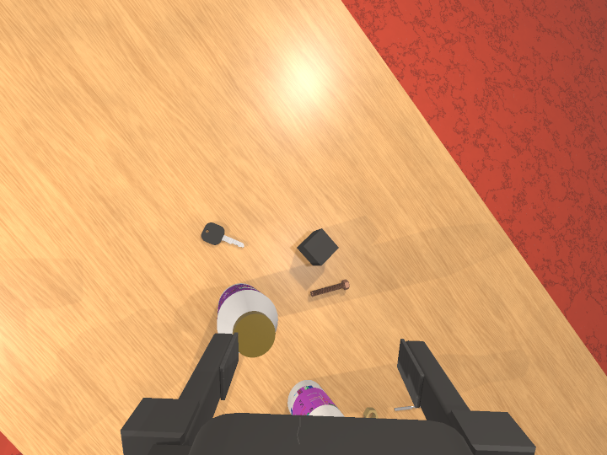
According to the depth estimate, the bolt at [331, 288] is 37.7 centimetres from the camera.
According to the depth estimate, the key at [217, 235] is 34.9 centimetres from the camera.
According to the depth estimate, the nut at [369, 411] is 37.1 centimetres from the camera.
